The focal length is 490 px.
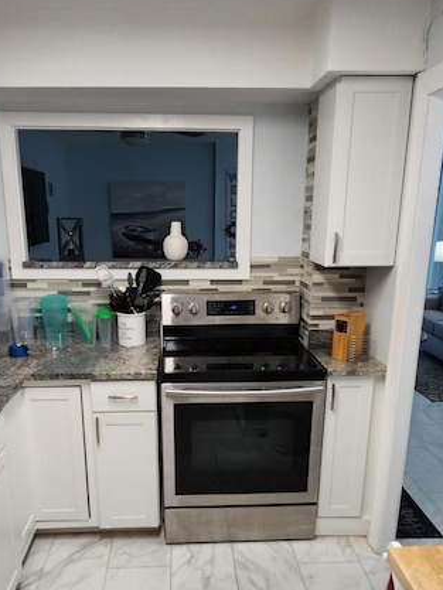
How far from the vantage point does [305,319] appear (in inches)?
108

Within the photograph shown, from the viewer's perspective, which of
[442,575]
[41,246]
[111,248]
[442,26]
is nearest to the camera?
[442,575]

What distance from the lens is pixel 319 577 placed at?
2.12 metres

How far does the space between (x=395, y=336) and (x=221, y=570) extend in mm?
1344

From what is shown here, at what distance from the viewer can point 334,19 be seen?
2114 mm

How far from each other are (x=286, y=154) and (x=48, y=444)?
1.97 meters

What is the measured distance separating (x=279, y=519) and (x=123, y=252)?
3077 millimetres

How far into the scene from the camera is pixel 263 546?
2323mm

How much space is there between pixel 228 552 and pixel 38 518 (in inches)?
37.7

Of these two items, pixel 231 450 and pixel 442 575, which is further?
pixel 231 450

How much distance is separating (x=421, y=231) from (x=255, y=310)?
0.96 metres

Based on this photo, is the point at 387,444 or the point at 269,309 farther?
the point at 269,309

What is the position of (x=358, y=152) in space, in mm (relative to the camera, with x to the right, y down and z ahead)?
(585, -598, 2271)

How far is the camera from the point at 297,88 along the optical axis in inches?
96.1

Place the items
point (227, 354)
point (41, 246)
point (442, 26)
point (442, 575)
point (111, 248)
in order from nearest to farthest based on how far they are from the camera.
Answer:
point (442, 575) → point (442, 26) → point (227, 354) → point (41, 246) → point (111, 248)

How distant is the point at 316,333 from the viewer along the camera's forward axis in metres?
2.66

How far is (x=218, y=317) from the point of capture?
9.06 feet

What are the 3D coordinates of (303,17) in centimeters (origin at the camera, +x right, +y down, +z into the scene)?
(35, -120, 237)

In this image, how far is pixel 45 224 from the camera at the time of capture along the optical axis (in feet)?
10.8

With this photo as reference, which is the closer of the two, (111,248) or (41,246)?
(41,246)

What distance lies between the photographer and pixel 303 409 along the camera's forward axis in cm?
225

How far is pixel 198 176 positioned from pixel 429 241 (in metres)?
2.96

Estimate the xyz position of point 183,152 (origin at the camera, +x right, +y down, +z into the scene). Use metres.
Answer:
(-0.39, -1.31, 4.81)
